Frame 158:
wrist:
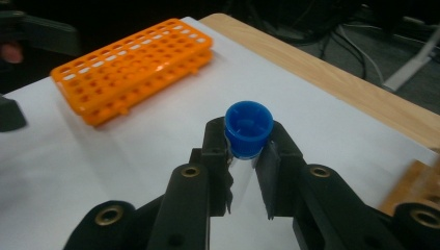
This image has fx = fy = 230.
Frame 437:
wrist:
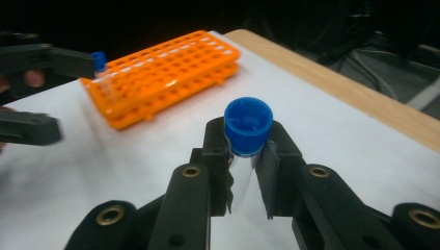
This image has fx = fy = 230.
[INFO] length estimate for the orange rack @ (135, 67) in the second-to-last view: 23.9 centimeters.
